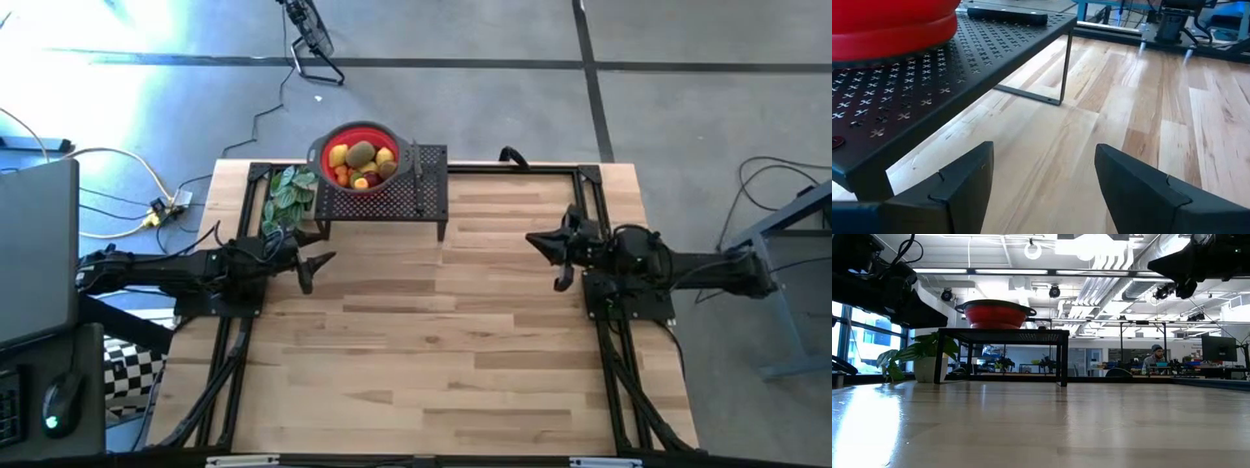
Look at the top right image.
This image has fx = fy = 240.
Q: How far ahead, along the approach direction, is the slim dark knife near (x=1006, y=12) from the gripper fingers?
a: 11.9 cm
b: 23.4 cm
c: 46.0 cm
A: b
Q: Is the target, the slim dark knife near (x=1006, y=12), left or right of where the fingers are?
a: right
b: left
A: b
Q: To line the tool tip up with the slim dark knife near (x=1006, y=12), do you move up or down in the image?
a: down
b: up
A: b
